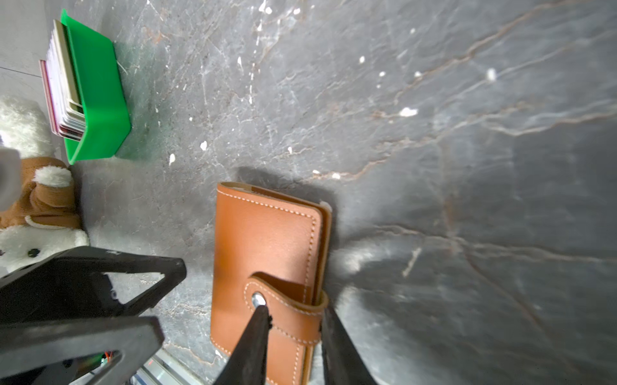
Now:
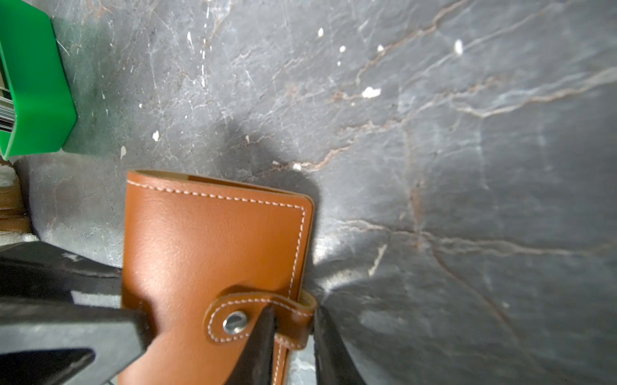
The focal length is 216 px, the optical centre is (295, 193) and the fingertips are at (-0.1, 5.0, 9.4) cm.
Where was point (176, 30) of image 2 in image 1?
[227, 55]
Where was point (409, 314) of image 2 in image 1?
[441, 313]
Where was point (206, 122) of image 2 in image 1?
[251, 134]
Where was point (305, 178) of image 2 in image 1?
[343, 186]
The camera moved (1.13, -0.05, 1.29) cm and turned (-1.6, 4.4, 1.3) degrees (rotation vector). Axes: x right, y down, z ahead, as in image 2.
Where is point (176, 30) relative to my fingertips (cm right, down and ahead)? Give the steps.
Match in image 1: (227, 55)
Lens distortion: small
Corrected for the turn = (227, 55) rotated by (1.6, -4.4, -1.3) degrees = (203, 44)
Shift in x = 203 - 176 = 27 px
Pixels from centre = 203 - 295 = -92 px
Depth = (focal length * move right - pixels from centre * move ahead) / shift = (216 * 1.13 - (-92) * 1.29) / 27 = (244.08 - (-118.68)) / 27 = 362.76 / 27 = 13.4 cm
Right of the camera ≈ -7.4 cm
Down from the camera ≈ -9.5 cm
Offset = (right, down, depth) - fingertips = (-7.4, -9.5, 13.4) - (-0.1, 5.0, 9.4) = (-7.3, -14.5, 4.0) cm
Is that point where the fingertips would close? no
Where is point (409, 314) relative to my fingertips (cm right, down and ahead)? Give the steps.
Match in image 1: (441, 313)
Lens distortion: small
Corrected for the turn = (441, 313) rotated by (1.6, -4.4, -1.3) degrees = (419, 297)
Shift in y = 297 - 314 = -17 px
Pixels from centre = 297 - 193 = 104 px
Depth = (focal length * move down - pixels from centre * move ahead) / shift = (216 * (-0.05) - 104 * 1.29) / (-17) = (-10.8 - 134.16) / (-17) = -144.96 / (-17) = 8.5 cm
Right of the camera ≈ 4.5 cm
Down from the camera ≈ 4.5 cm
Offset = (right, down, depth) - fingertips = (4.5, 4.5, 8.5) - (-0.1, 5.0, 9.4) = (4.6, -0.5, -0.9) cm
Is that point where the fingertips would close? maybe
